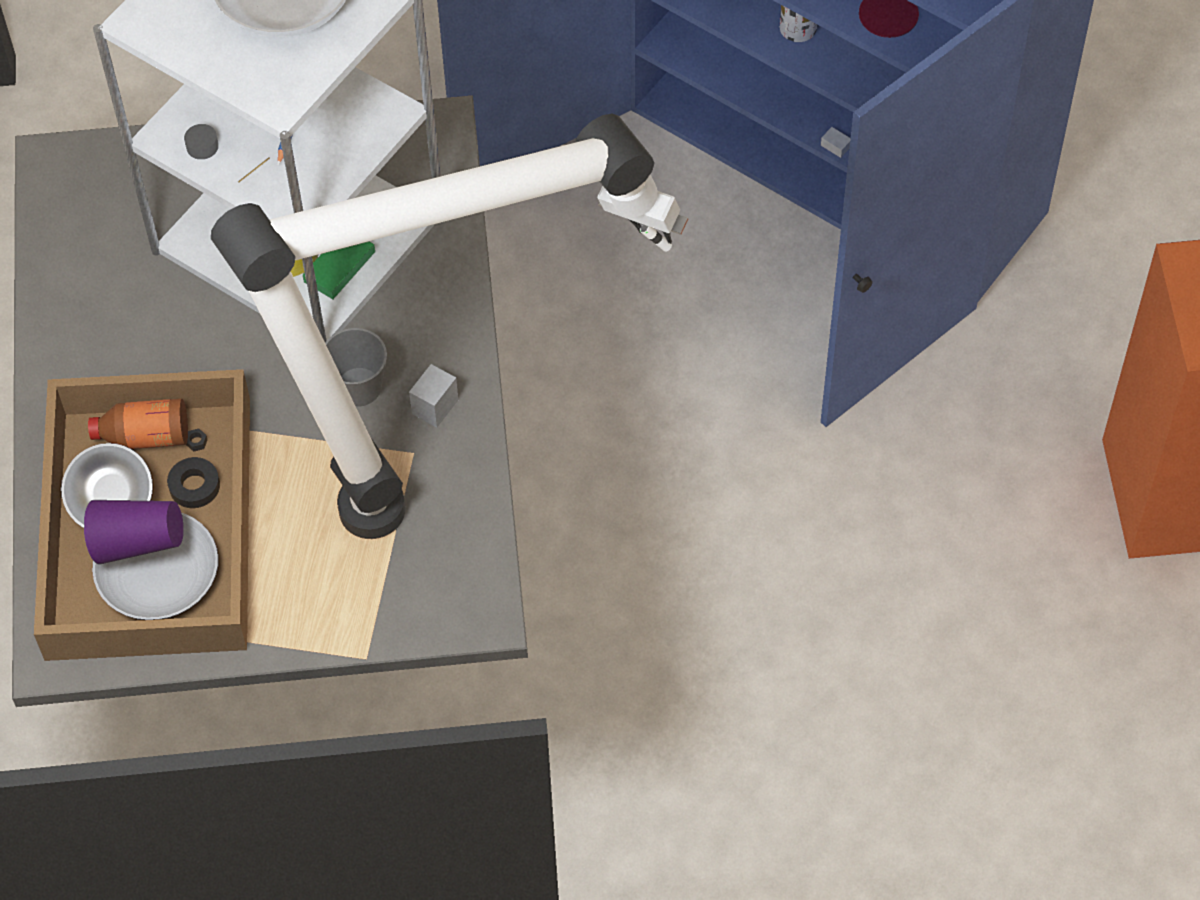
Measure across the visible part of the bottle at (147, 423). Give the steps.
Real size ≈ 13.5 cm
Opposite edges: (88, 428), (187, 421)
Size in the image = √((187 − 88)² + (428 − 421)²) = 99 px
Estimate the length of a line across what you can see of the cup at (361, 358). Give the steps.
Real size ≈ 9.7 cm
Opposite edges: (347, 329), (378, 393)
Size in the image = √((378 − 347)² + (393 − 329)²) = 71 px
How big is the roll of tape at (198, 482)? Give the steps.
Real size ≈ 6.9 cm
Opposite edges: (167, 482), (219, 482)
Size in the image = 219 − 167 = 52 px
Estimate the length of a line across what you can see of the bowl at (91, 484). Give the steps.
Real size ≈ 11.5 cm
Opposite edges: (62, 496), (145, 464)
Size in the image = √((145 − 62)² + (496 − 464)²) = 89 px
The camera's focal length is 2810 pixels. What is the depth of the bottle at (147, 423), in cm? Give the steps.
Depth = focal length × real size / size in the image = 2810 × 13.5 / 99 = 383.2 cm
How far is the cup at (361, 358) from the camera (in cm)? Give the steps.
Depth = focal length × real size / size in the image = 2810 × 9.7 / 71 = 383.9 cm
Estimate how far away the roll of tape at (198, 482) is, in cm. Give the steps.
Depth = focal length × real size / size in the image = 2810 × 6.9 / 52 = 372.9 cm
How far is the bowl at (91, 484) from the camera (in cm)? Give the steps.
Depth = focal length × real size / size in the image = 2810 × 11.5 / 89 = 363.1 cm
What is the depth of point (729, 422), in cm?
481.2
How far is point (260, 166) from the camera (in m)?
3.69
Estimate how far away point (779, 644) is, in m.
4.60
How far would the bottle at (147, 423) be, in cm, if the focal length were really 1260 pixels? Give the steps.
Depth = focal length × real size / size in the image = 1260 × 13.5 / 99 = 171.8 cm
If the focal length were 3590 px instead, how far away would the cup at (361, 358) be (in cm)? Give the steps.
Depth = focal length × real size / size in the image = 3590 × 9.7 / 71 = 490.5 cm
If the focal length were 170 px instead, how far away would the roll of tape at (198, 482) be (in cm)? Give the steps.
Depth = focal length × real size / size in the image = 170 × 6.9 / 52 = 22.6 cm
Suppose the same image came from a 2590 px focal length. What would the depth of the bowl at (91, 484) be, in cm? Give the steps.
Depth = focal length × real size / size in the image = 2590 × 11.5 / 89 = 334.7 cm
